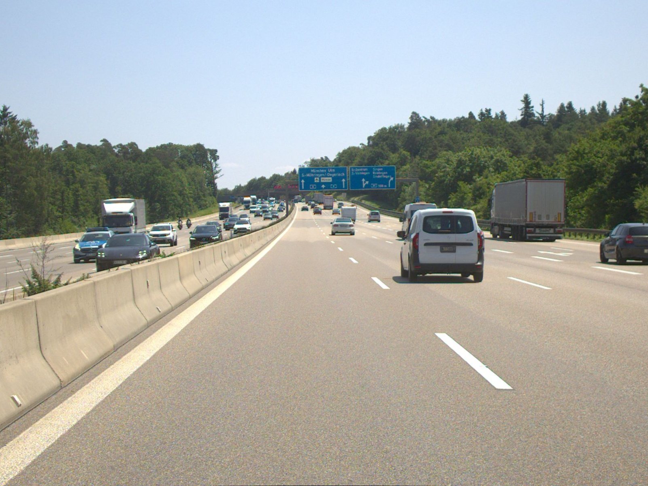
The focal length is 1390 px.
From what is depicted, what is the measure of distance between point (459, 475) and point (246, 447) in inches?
64.3

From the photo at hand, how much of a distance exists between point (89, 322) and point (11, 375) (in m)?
3.78

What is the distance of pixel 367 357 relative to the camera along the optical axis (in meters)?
15.3

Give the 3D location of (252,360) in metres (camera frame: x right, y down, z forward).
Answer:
(-0.77, 1.26, 14.98)

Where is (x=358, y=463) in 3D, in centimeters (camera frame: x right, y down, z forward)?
(22, 138, 875)

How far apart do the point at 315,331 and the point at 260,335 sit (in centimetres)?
82

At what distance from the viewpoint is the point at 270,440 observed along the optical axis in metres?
9.68

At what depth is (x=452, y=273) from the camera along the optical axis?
32.9 metres

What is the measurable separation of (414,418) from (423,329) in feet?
27.6

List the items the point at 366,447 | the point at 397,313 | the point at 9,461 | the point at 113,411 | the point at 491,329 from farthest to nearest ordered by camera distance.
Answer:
the point at 397,313, the point at 491,329, the point at 113,411, the point at 366,447, the point at 9,461

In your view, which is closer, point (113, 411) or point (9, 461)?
point (9, 461)

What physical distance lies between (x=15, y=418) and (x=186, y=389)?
2.59 metres

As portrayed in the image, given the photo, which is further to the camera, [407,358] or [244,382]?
[407,358]

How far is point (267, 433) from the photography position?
9.97m

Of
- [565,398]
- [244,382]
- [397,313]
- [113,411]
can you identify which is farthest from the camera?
[397,313]

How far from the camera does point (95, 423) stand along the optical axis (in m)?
10.4

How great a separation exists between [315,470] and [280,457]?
0.41m

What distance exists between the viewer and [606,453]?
9.14m

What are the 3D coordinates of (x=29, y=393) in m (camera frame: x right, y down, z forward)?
(-2.30, 1.16, 10.82)

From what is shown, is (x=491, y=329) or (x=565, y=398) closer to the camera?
(x=565, y=398)

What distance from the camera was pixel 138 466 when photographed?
8480 millimetres

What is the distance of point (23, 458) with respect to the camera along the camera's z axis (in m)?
8.82

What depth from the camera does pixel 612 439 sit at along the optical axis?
9.75m
